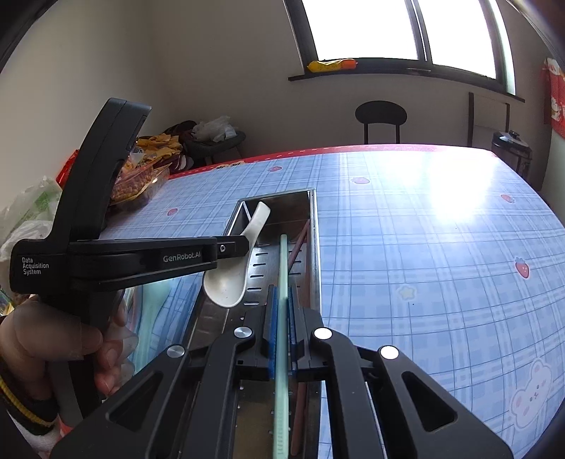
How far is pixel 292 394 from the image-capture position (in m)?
0.12

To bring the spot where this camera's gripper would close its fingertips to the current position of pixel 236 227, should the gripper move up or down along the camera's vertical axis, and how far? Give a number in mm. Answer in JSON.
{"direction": "up", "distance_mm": 45}

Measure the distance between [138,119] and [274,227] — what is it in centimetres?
20.5

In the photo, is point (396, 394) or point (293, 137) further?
point (293, 137)

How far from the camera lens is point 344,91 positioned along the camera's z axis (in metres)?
0.91

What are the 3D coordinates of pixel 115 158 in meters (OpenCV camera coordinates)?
(-0.080, -0.037, 0.078)

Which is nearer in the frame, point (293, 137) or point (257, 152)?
point (293, 137)

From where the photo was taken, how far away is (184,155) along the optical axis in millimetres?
941

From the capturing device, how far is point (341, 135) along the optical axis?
1.06 m

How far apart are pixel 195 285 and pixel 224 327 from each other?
0.242 ft

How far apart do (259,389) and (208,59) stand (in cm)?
142.4

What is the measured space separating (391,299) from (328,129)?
1106mm

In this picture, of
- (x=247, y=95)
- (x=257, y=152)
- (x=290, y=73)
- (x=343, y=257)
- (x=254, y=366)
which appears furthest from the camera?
(x=257, y=152)

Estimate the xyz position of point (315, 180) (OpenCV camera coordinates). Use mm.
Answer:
(56, -91, 350)

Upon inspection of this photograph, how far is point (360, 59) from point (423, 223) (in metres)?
1.16

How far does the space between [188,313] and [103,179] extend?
16.3 centimetres

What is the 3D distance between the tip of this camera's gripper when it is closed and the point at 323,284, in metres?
0.07

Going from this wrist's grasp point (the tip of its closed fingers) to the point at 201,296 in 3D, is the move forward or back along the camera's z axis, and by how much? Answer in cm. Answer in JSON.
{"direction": "forward", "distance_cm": 2.9}

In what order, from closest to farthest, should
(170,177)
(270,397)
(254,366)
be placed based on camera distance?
1. (254,366)
2. (270,397)
3. (170,177)

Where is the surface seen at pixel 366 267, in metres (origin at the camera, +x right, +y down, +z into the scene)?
(0.081, 0.031, 0.194)

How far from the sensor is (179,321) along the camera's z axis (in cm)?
19.1

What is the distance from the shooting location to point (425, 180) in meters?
0.28

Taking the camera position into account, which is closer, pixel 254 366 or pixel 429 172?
pixel 254 366

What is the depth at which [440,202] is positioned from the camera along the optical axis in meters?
0.23

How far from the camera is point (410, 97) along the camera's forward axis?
82.4cm

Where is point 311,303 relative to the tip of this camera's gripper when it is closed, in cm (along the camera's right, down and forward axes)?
(1.9, 0.8, 0.6)

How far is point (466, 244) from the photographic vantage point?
17.4cm
